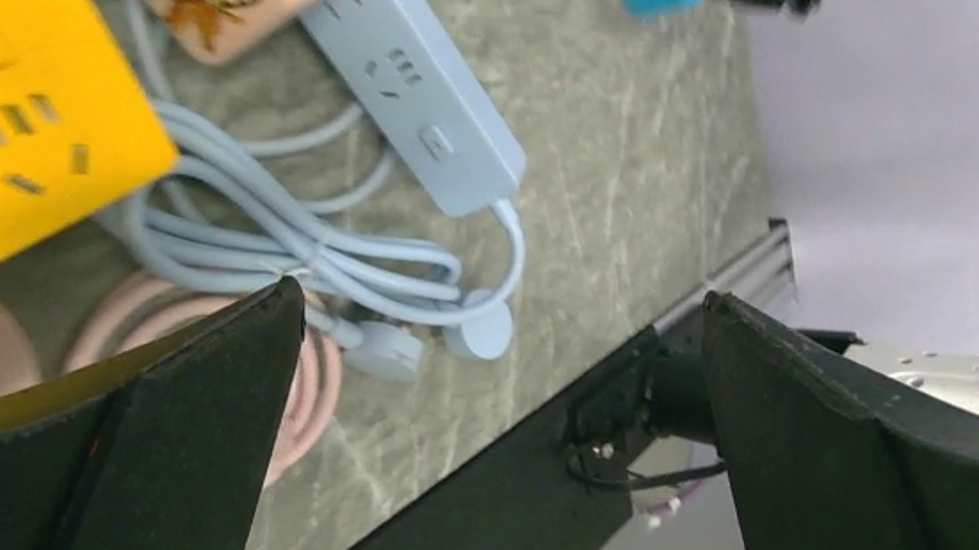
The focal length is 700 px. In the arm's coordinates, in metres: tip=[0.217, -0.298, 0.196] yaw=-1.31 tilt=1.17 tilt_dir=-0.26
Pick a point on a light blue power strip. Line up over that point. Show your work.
Light blue power strip: pixel (374, 27)
Going straight down, the gripper lands at: (186, 276)
Offset right in the picture ≈ 0.065 m
Offset up in the picture ≈ 0.103 m
Picture right, in the arm's axes = (cos(yaw), sin(yaw)) = (cos(-1.31), sin(-1.31)) = (0.258, -0.966)
Picture up, in the arm's axes = (-sin(yaw), cos(yaw)) = (0.966, 0.258)
Move = offset right · picture right + offset up · picture up = 0.065 · (0.258, -0.966) + 0.103 · (0.966, 0.258) = (0.116, -0.036) m
Goal = tip + move = (0.217, -0.298) + (0.116, -0.036) = (0.333, -0.334) m
Length of the move = √(0.116² + (-0.036)²) = 0.121 m
Lined up before the move (within 0.02 m)? 0.121 ≥ 0.02, so no
